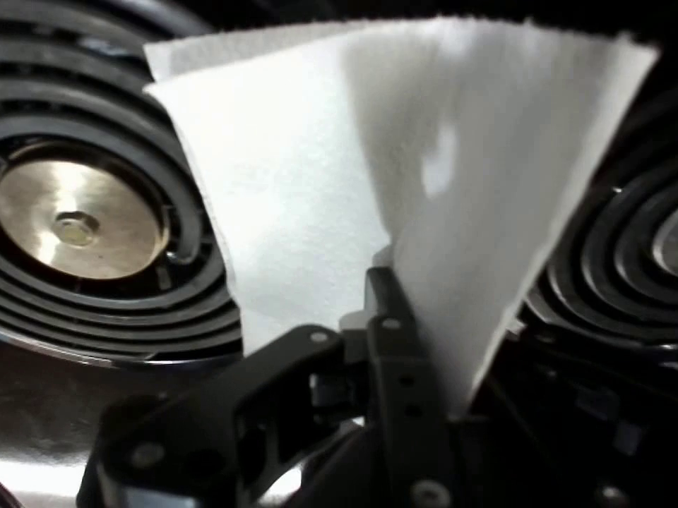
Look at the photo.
(1) Tell me how far into the scene the spot at pixel (172,311) sits, measured from the camera.
a. 12.5 centimetres
b. 22.5 centimetres
Solution: b.
(2) Estimate how far from the lens the spot at pixel (365,75) is.
a. 14.7 centimetres
b. 8.8 centimetres
c. 5.3 centimetres
Solution: a.
(3) So how far away from us is the wipe seen at (287,204) in this picture?
a. 36.9 centimetres
b. 78.4 centimetres
c. 17.4 centimetres
Solution: c.
